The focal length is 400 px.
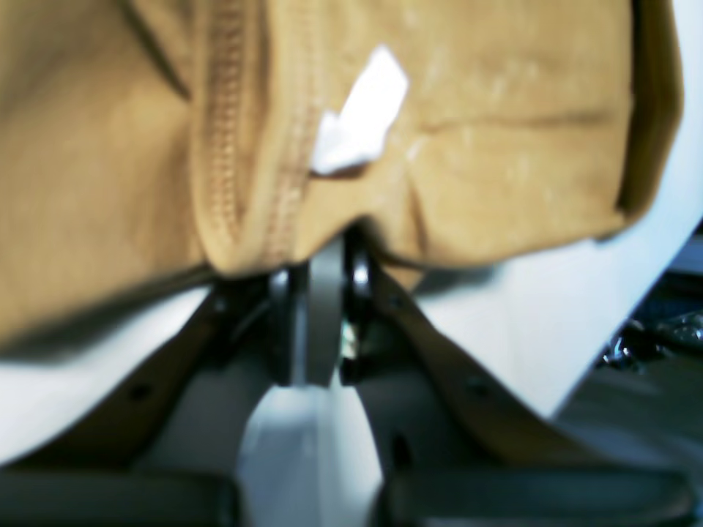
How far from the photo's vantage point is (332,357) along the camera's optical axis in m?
0.100

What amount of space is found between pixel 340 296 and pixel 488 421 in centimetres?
4.7

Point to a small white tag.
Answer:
[359,117]

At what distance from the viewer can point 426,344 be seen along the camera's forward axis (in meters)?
0.074

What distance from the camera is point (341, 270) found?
0.322ft

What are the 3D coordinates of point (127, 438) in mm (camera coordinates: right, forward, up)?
(-30, 51, -24)

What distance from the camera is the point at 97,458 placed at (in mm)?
47

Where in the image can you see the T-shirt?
(56, 183)

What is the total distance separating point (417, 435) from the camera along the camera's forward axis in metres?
0.072

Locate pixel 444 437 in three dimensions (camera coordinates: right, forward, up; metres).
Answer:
(0.014, 0.062, -0.027)

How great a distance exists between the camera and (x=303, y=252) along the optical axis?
0.097 meters

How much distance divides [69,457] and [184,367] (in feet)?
0.070

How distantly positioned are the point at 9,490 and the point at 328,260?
7.1cm

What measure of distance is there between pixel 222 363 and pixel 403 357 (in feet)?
0.115

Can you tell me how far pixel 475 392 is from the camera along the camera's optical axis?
0.065 m

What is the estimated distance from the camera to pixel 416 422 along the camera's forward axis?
72 mm
